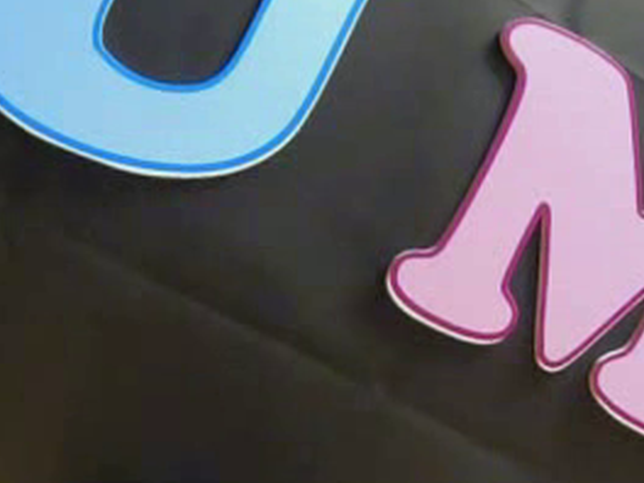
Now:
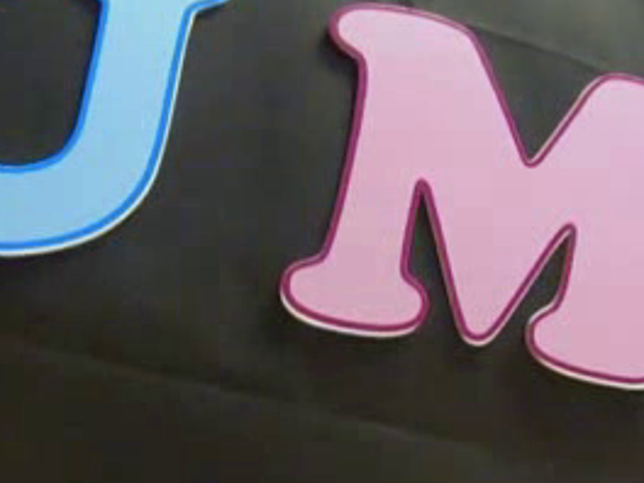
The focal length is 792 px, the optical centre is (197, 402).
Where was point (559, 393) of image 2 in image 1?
[601, 432]
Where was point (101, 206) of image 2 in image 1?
[235, 145]
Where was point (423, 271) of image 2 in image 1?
[521, 290]
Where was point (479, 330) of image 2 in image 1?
[553, 357]
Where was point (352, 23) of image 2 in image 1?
[523, 35]
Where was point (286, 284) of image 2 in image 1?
[394, 268]
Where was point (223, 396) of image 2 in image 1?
[297, 362]
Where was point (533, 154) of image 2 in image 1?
out of view
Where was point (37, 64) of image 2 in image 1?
out of view
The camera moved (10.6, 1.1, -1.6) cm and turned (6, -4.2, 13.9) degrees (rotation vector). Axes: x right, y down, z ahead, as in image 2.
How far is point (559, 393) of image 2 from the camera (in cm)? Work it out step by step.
Match in image 1: (601, 432)
Lens distortion: too large to triangulate
Estimated depth ≈ 66.1 cm
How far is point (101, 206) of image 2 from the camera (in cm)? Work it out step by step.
Match in image 1: (235, 145)
Lens distortion: too large to triangulate
Estimated depth ≈ 64.8 cm
